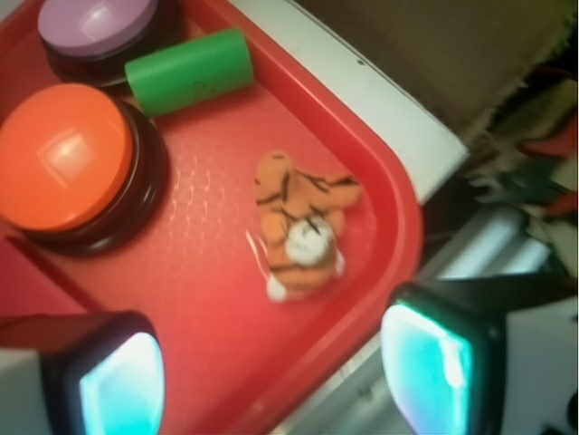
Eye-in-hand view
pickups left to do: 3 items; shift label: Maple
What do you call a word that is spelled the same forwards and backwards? A word like that is called a palindrome.
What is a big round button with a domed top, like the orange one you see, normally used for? Pressing to trigger something
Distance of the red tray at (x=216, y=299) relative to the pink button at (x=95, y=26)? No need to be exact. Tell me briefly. About 0.15 meters.
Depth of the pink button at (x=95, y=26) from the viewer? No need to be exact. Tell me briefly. The camera is 0.14 meters from the pink button at (x=95, y=26).
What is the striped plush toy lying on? A red tray
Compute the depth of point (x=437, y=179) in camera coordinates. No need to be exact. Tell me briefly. Depth: 0.16 meters.
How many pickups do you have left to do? I have 3 items left to pick up.
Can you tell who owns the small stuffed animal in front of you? No, I can't tell who owns it from the photo.
